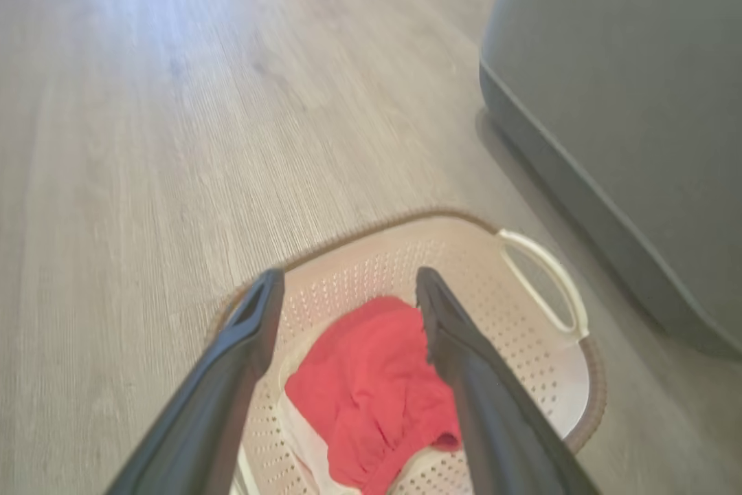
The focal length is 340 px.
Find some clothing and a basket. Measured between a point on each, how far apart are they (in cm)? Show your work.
Clothing: at (369, 394), depth ≈ 35.3 cm
Basket: at (363, 267), depth ≈ 35.8 cm
Offset across the image ≈ 13.5 cm
Depth offset = 35.8 - 35.3 = 0.5 cm
Distance = √(offset across the image² + depth offset²) = √(13.5² + 0.5²) = 13.5 cm
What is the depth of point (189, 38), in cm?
72.8
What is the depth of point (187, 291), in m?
0.437
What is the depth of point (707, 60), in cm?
26.7
